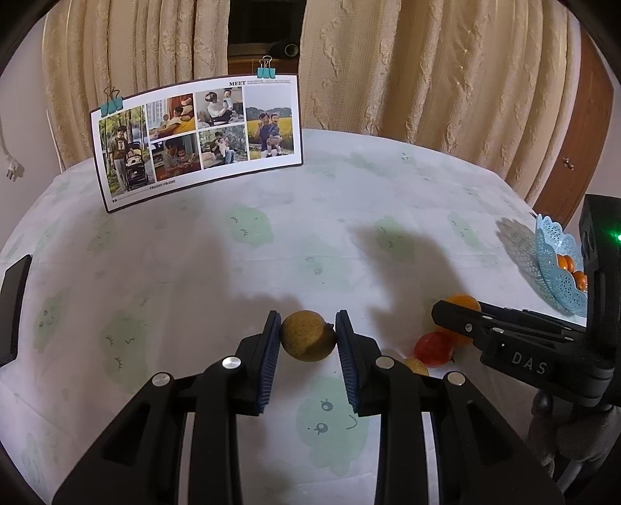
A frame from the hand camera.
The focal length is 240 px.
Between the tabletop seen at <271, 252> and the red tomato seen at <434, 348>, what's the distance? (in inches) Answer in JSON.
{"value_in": 6.1}
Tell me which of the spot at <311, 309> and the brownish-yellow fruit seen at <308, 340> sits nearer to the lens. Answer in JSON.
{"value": "brownish-yellow fruit seen at <308, 340>"}
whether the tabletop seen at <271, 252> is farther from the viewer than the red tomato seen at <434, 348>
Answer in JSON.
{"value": true}
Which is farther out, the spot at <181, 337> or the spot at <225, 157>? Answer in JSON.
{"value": "spot at <225, 157>"}
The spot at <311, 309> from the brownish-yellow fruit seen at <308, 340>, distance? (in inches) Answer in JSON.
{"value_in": 2.8}
